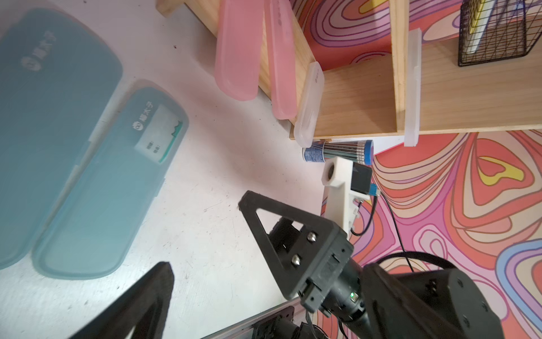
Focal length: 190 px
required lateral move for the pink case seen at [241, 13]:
left
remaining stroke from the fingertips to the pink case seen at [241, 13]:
27.6 centimeters
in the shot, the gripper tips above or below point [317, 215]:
below
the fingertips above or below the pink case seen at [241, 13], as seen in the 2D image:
below
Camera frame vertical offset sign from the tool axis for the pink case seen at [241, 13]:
up
